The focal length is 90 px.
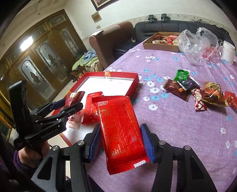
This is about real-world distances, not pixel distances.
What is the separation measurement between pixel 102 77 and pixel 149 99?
21.2 cm

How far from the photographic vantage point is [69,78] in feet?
8.89

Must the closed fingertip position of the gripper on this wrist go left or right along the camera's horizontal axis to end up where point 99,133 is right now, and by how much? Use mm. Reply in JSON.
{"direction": "left", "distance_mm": 25}

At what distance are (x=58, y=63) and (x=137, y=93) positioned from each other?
10.137 ft

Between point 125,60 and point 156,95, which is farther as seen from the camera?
point 125,60

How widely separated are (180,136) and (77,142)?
17.7 cm

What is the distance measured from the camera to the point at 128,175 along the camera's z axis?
5.06 inches

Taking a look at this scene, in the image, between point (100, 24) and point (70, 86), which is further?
point (70, 86)

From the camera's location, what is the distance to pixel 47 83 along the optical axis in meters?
2.12

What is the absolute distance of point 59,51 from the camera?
2.10 m

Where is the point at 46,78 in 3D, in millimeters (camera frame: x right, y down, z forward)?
(-2299, -709, 2064)

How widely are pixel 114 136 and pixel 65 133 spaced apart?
0.22 meters

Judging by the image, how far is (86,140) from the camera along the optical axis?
78 millimetres

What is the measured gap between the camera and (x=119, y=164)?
84mm

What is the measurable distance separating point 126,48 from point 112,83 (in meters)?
1.21

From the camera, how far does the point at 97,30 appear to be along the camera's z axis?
1.95m

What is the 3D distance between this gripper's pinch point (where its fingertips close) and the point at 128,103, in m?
0.04

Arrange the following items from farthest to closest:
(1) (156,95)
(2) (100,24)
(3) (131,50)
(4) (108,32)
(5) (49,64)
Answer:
1. (5) (49,64)
2. (2) (100,24)
3. (4) (108,32)
4. (3) (131,50)
5. (1) (156,95)

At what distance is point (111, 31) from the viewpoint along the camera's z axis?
112.7 centimetres

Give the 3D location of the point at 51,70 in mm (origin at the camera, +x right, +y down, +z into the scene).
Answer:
(-2155, -968, 2138)

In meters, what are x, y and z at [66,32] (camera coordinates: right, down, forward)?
(-1.806, -2.339, 1.964)

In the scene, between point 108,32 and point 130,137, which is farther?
point 108,32

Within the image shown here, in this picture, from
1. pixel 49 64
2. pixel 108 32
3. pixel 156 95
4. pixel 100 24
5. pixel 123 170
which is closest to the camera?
pixel 123 170

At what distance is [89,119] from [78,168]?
18.0 centimetres

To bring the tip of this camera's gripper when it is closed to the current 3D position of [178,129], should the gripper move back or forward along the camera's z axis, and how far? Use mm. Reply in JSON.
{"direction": "forward", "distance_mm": 24}

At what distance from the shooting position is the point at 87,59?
1767 mm

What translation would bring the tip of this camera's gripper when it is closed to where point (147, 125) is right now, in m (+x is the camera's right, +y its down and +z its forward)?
(0.056, 0.015, 0.055)
